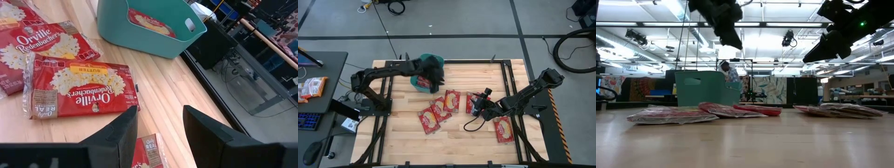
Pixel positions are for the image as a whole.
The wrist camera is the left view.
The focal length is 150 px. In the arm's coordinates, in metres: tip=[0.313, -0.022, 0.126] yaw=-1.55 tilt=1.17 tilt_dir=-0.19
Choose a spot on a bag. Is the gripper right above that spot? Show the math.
Bag: at (79, 88)
Going straight down, the gripper lands at: (110, 163)
Error right in the image ≈ -0.069 m
Error up in the image ≈ 0.094 m
Image right, in the arm's axes = (cos(yaw), sin(yaw)) = (cos(-1.55), sin(-1.55)) = (0.021, -1.000)
Image up, in the arm's axes = (-sin(yaw), cos(yaw)) = (1.000, 0.021)
Move = error right × image right + error up × image up = -0.069 × (0.021, -1.000) + 0.094 × (1.000, 0.021) = (0.093, 0.071) m
New position = tip + move = (0.313, -0.022) + (0.093, 0.071) = (0.406, 0.049) m
Distance to move = √(0.093² + 0.071²) = 0.117 m
Lined up (within 0.02 m)? 0.117 ≥ 0.02, so no
